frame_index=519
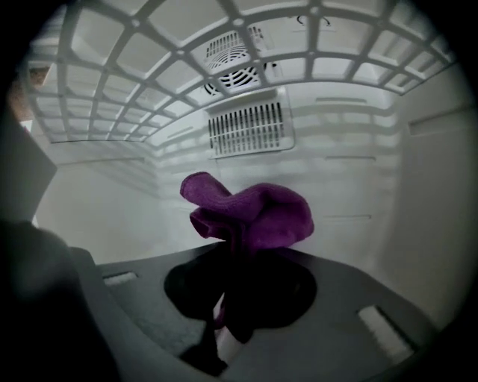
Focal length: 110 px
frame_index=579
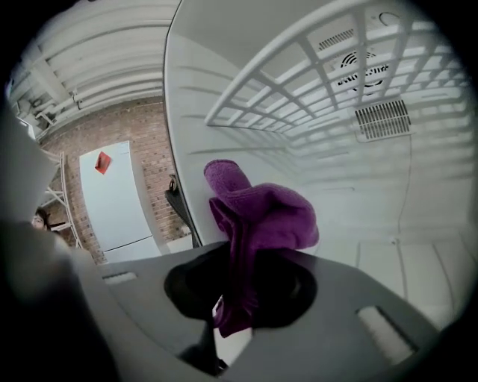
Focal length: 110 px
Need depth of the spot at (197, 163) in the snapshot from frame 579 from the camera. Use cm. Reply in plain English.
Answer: 10.2 cm from the camera.
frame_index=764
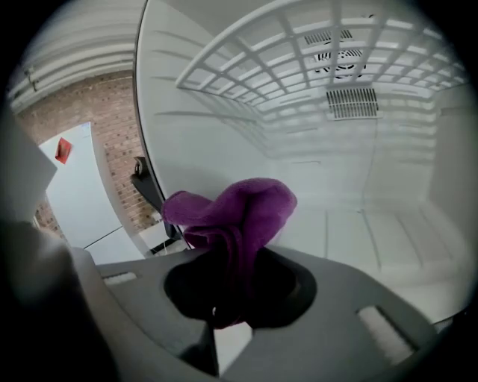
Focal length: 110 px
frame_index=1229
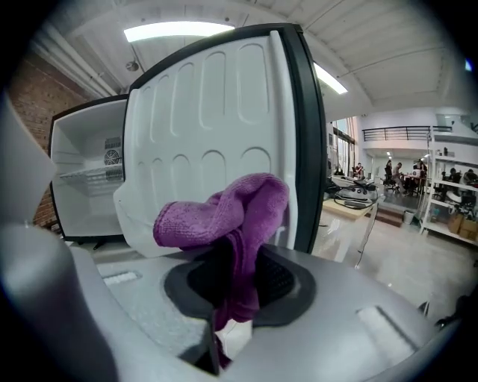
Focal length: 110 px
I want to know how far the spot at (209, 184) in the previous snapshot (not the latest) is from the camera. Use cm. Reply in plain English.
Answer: It's 12.2 cm away.
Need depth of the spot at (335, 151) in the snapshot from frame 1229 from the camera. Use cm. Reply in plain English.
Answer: 350.6 cm or so.
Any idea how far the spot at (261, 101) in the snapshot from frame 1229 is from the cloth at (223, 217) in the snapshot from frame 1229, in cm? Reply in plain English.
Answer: Around 12.4 cm.
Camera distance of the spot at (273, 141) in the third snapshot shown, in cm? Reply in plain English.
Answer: The depth is 21.2 cm.
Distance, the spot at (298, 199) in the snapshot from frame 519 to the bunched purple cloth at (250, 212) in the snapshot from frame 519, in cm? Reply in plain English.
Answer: roughly 4.1 cm
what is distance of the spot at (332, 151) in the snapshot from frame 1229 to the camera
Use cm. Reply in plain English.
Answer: It's 344.7 cm away.
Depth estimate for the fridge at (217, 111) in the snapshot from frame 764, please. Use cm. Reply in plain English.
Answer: It's about 12.3 cm away.
